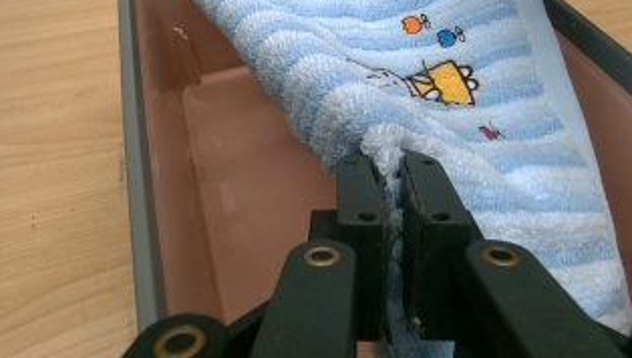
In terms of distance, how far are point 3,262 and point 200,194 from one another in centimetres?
9.5

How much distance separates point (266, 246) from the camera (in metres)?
0.215

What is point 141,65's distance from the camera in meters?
0.176

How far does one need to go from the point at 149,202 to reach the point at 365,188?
73 mm

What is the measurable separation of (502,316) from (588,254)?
0.086 meters

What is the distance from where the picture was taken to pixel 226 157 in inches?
9.81

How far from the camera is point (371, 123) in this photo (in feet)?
0.378

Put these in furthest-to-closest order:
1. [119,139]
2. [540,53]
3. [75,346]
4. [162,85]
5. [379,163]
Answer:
[119,139] > [162,85] > [75,346] > [540,53] > [379,163]

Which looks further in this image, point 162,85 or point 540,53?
point 162,85

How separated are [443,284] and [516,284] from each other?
1.9cm

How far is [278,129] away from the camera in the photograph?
0.861 feet

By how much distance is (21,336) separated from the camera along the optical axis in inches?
7.64

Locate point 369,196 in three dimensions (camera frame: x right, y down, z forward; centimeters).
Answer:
(1.1, 0.3, 8.8)

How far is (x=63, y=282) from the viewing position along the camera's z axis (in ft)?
0.685

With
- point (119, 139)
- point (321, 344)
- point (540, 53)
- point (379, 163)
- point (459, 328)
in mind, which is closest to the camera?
point (321, 344)

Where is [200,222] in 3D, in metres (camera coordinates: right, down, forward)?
(-0.056, 0.021, 0.218)

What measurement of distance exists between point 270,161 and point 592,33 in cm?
16.9

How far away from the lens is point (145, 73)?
0.593ft

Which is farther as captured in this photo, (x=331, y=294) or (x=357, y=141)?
(x=357, y=141)

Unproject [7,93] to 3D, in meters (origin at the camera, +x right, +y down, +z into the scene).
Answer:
(-0.199, -0.055, 0.289)

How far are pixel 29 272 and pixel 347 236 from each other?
195 millimetres

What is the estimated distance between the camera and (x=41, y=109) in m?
0.280

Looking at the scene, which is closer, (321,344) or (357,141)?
(321,344)
